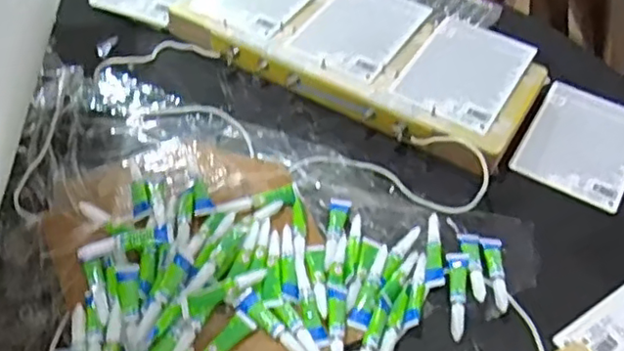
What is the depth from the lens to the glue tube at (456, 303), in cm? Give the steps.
Edge pixels: (456, 252), (456, 342)
Actual size across the view ≈ 7.9 cm
Size in pixels = 342 − 252 = 90 px
Focal length ≈ 630 px
Distance from the camera = focal length × actual size ÷ size in pixels = 630 × 7.9 ÷ 90 = 55.3 cm
